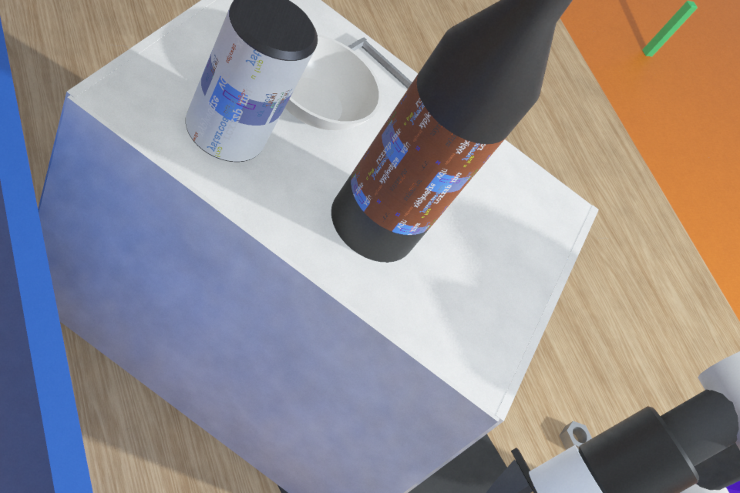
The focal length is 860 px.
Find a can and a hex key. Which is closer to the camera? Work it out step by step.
Can: pixel (250, 77), depth ≈ 60.2 cm
Hex key: pixel (381, 60), depth ≈ 82.5 cm
Comparison: 60.2 < 82.5
Answer: can
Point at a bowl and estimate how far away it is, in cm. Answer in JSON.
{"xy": [335, 88], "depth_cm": 77.1}
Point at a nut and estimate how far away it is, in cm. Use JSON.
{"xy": [575, 430], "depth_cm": 105.2}
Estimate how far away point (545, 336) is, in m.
1.132
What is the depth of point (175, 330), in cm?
76.8
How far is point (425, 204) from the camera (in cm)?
62.8
